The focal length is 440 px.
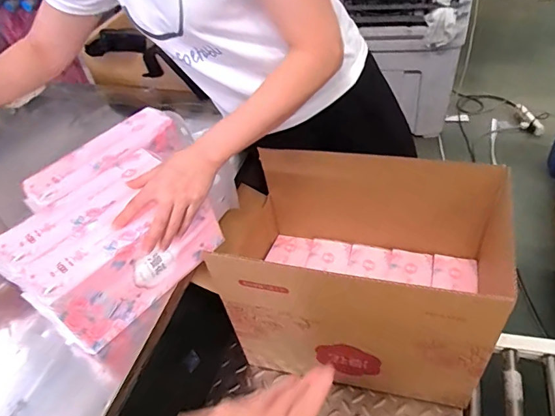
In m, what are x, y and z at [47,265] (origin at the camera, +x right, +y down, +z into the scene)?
(-0.295, 0.073, 0.587)

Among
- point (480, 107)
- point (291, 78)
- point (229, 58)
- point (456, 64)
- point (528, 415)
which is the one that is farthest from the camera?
point (480, 107)

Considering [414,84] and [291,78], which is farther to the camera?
[414,84]

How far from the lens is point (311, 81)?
0.611 metres

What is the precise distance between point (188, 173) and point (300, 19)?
257 millimetres

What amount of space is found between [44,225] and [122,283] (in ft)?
0.469

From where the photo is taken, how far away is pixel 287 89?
606mm

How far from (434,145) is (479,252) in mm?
1330

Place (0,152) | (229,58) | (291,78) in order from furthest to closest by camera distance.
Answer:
(0,152) > (229,58) > (291,78)

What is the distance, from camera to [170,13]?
0.610m

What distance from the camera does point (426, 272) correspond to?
86.5cm

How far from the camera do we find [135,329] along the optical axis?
2.200ft

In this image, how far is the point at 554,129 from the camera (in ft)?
6.379

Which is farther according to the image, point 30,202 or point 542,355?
point 542,355

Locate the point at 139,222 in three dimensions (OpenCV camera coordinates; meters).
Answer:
(-0.188, 0.019, 0.614)

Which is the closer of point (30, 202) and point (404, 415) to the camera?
point (30, 202)

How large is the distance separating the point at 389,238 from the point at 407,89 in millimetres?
1199

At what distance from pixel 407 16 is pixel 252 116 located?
4.546 ft

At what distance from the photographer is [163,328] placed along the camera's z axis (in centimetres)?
66.9

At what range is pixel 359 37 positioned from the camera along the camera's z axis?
2.307 feet

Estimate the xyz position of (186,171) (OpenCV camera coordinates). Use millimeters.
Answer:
(-127, -51, 619)

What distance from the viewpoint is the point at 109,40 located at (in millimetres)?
1082

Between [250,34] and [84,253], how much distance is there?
381 millimetres
